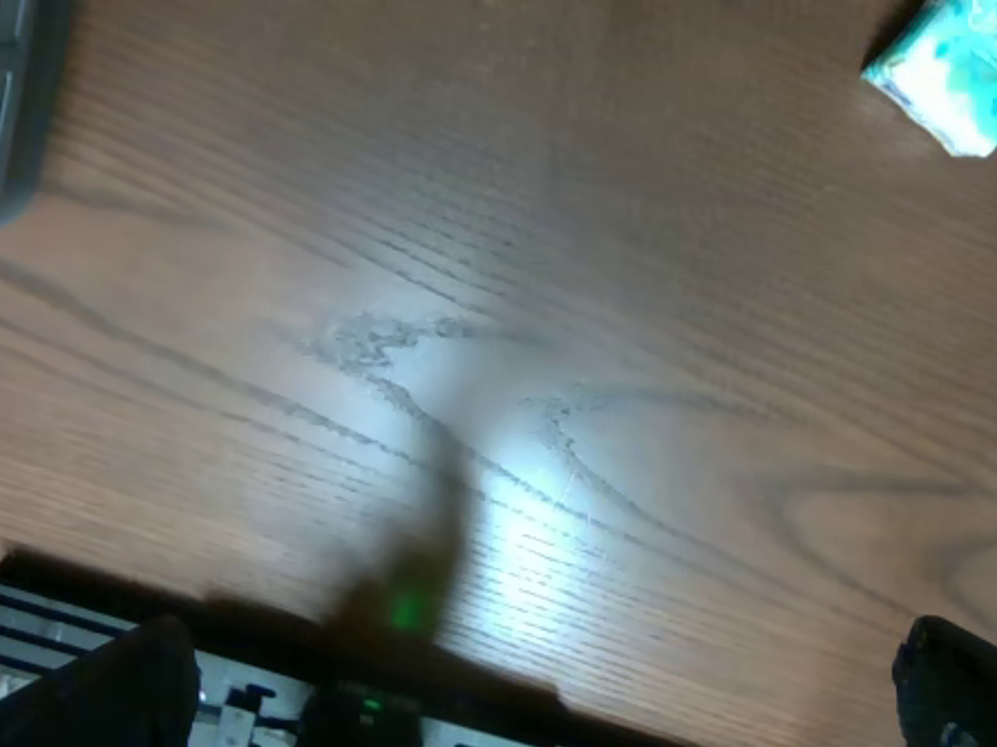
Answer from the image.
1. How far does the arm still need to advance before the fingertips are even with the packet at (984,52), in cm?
About 20.2 centimeters.
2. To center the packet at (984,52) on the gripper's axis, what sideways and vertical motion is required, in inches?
6.0 inches right, then 2.8 inches up.
